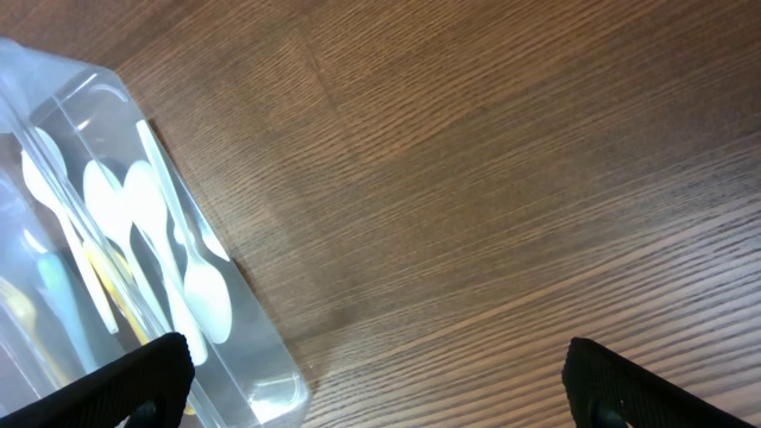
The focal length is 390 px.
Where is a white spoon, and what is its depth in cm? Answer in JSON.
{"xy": [144, 197], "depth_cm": 28.2}
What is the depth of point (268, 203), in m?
0.269
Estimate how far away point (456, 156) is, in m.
0.241
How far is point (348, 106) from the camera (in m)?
0.247
